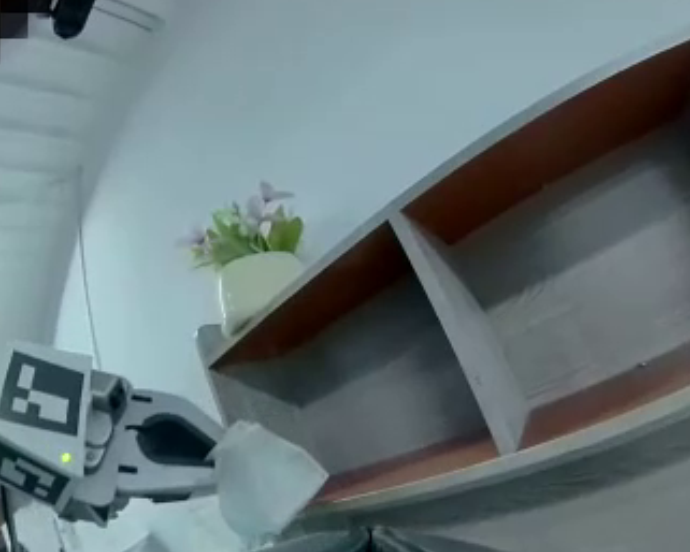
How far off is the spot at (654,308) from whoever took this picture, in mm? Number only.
235
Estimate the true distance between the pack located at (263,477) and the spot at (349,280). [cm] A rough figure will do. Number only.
21
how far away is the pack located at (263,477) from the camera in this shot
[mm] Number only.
201
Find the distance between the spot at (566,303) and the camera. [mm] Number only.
288
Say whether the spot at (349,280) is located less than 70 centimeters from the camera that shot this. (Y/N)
Y
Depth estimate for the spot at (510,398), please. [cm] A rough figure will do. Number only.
24
